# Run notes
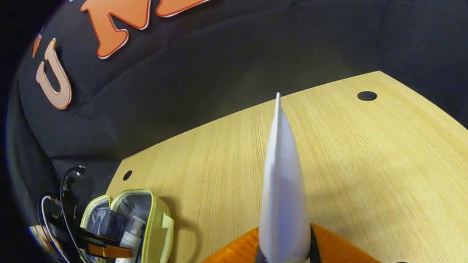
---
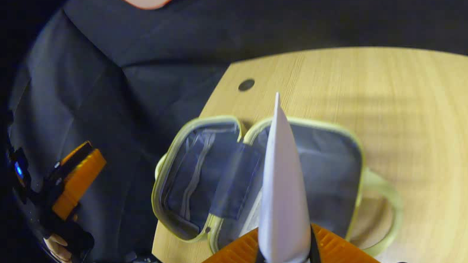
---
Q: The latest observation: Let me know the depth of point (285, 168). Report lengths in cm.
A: Close to 10.8 cm.
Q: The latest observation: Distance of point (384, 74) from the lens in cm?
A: Point (384, 74) sits about 33.7 cm away.
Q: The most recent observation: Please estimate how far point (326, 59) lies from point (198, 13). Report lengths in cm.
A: The distance is about 39.1 cm.
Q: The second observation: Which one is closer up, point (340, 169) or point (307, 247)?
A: Point (307, 247), I think.
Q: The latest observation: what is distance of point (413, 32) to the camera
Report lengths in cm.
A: Depth: 24.6 cm.
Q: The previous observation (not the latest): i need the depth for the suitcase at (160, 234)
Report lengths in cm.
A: 31.4 cm, roughly.
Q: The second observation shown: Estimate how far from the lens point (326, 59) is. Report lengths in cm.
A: The depth is 46.9 cm.
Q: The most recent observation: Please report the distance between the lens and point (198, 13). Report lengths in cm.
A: I'd estimate 42.7 cm.
